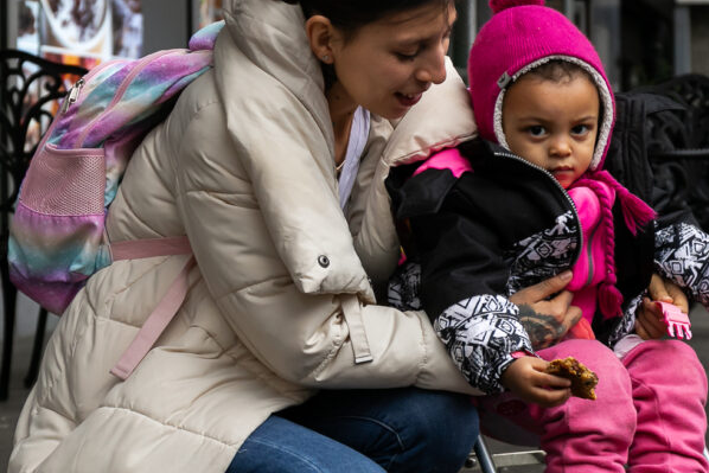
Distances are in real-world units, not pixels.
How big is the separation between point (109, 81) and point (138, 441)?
24.1 inches

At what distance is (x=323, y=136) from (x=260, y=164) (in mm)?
149

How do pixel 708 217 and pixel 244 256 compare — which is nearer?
pixel 244 256

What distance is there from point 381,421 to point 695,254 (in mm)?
565

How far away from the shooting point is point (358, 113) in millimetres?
2403

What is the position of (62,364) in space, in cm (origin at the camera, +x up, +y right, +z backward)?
(-20, -46, -230)

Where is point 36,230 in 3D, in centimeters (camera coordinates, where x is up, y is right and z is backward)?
(1, -51, -235)

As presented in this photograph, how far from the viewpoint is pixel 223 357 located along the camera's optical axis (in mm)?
2219

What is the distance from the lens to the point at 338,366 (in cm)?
209

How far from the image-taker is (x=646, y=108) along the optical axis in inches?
101

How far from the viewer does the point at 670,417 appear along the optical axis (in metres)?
2.18

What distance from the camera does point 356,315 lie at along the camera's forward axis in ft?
6.86

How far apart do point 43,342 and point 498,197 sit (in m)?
3.46

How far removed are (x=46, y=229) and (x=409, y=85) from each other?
0.64 m

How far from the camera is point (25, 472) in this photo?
2.22 meters

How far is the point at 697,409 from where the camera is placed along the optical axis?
7.23 ft

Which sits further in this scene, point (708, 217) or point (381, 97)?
point (708, 217)

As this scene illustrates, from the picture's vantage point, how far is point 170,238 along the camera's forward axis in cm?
229

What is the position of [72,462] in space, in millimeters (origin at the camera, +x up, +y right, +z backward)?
(-328, -407, -2113)

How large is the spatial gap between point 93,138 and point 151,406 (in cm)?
47

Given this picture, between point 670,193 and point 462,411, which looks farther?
point 670,193
